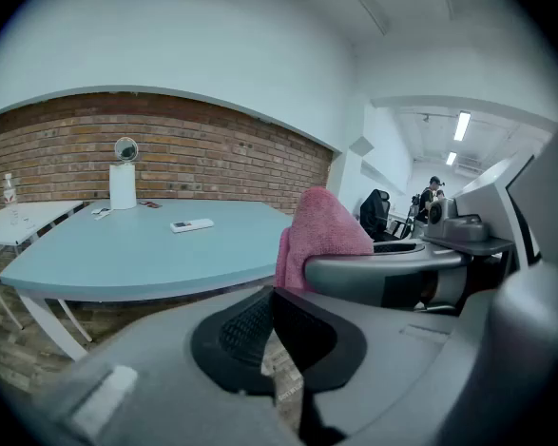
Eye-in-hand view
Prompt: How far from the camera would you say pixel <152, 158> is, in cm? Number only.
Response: 63.7

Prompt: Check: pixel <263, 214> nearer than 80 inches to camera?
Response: yes

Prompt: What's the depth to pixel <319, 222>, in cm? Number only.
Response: 11.4

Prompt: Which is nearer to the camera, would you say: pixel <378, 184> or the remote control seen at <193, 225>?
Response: remote control seen at <193, 225>

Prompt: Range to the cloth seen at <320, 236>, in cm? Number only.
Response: 11.0

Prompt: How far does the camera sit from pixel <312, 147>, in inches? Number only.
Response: 52.0

